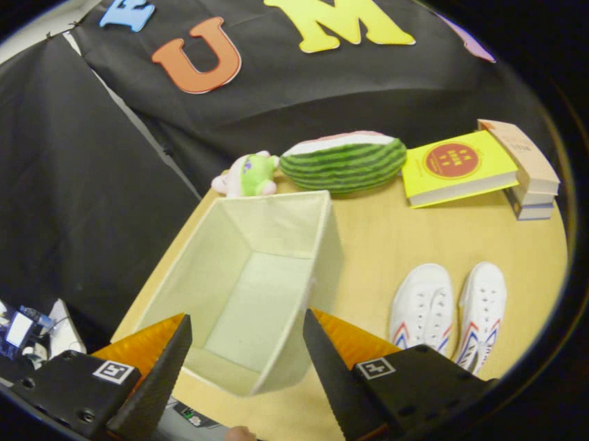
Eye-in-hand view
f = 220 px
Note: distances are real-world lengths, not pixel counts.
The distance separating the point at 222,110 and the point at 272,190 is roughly 41.2 centimeters.
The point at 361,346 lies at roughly 9.5 centimeters from the camera.
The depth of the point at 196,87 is 57.6 centimeters.
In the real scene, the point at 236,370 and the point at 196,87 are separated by 88.6 centimeters, point to point.
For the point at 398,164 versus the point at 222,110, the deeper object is the point at 222,110.
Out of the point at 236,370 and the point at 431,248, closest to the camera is the point at 236,370.
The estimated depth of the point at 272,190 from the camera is 53.1 centimeters.
